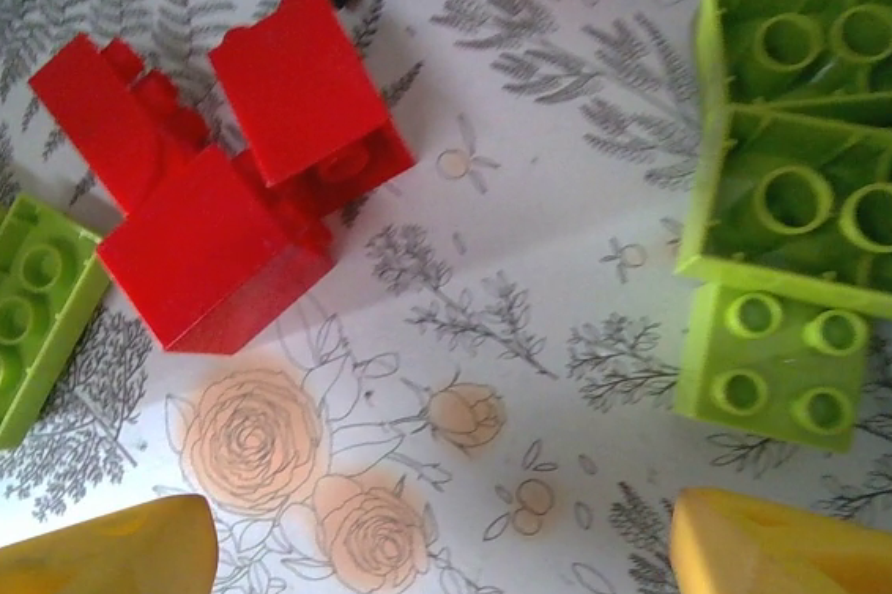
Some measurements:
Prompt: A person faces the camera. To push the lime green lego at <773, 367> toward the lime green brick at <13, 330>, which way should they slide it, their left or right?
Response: right

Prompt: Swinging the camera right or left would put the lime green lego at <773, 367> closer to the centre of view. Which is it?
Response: right

